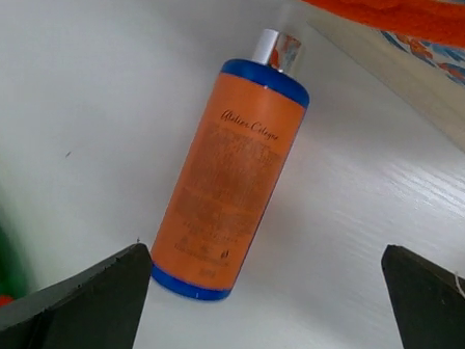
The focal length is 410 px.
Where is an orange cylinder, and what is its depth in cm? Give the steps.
Pixel: (231, 186)
Edge pixels: (178, 294), (286, 35)
Size in pixels = sqrt((286 - 178)**2 + (294 - 35)**2) = 281 px
True size ~ 15.7 cm
Depth = focal length * true size / size in pixels = 410 * 15.7 / 281 = 22.9 cm
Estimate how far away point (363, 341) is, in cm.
27.5
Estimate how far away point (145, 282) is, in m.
0.145
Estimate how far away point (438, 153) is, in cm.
26.2
